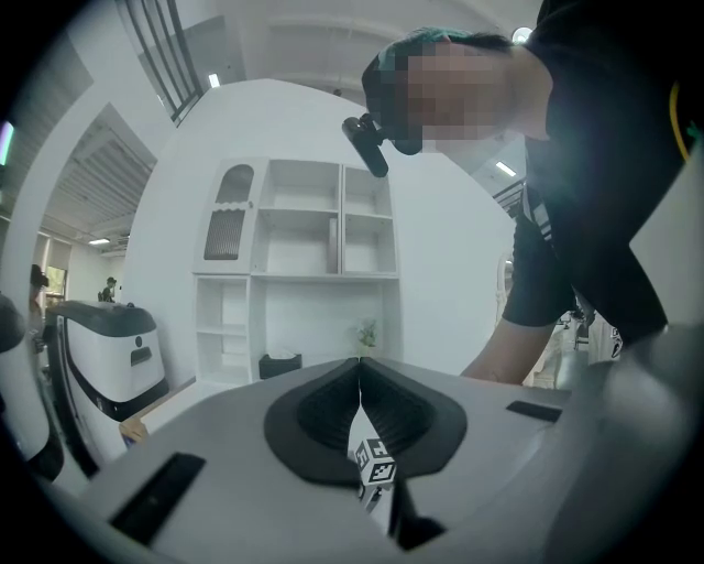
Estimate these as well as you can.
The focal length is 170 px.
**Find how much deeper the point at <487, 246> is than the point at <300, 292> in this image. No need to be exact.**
481 millimeters

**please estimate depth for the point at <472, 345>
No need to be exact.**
1198 millimeters

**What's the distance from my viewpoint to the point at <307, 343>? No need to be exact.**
900 millimeters

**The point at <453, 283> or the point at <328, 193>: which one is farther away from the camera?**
the point at <453, 283>

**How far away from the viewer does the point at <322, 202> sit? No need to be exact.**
1037 millimeters

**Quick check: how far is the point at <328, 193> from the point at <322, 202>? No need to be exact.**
81 millimeters

